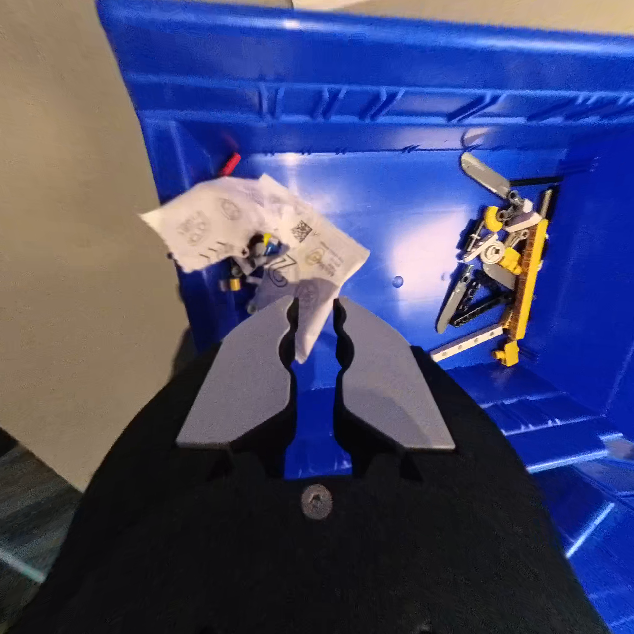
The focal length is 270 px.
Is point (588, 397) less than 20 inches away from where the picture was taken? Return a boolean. true
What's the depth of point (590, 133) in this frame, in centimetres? 17 centimetres
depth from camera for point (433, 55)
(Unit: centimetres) 9 centimetres
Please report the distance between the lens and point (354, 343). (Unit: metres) 0.10 metres
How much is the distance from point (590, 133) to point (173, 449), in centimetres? 28 centimetres
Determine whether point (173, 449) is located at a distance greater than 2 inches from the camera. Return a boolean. true
